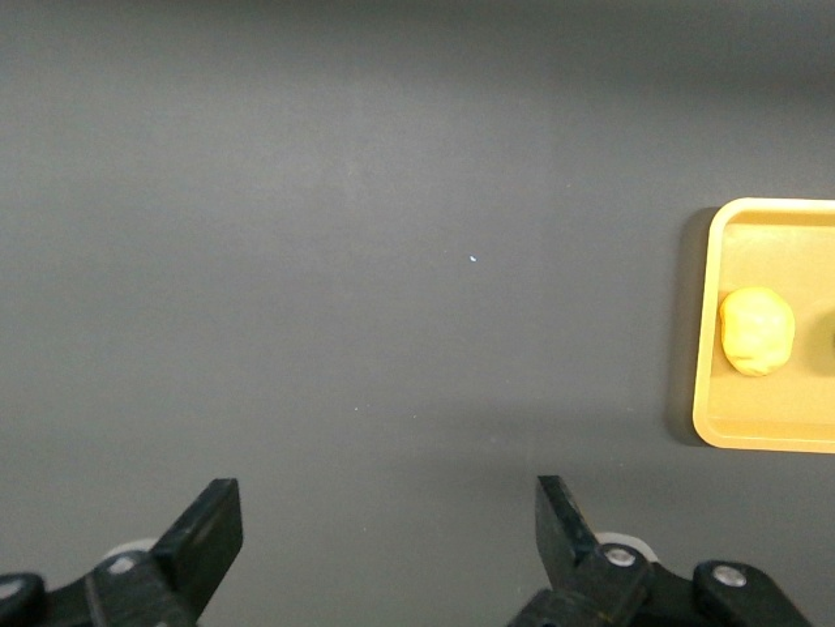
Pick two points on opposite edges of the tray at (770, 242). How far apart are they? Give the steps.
Actual span ≈ 26.3 cm
Edges: (763, 199), (763, 448)
Span in the image = 448 - 199 = 249 px
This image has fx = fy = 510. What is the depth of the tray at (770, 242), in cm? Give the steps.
Depth = focal length · actual span / span in the image = 510 · 26.3 / 249 = 53.9 cm
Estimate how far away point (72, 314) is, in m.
0.585
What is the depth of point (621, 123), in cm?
53.7
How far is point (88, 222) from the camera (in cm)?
57.4
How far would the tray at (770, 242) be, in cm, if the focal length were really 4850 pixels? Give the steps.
Depth = focal length · actual span / span in the image = 4850 · 26.3 / 249 = 512.3 cm
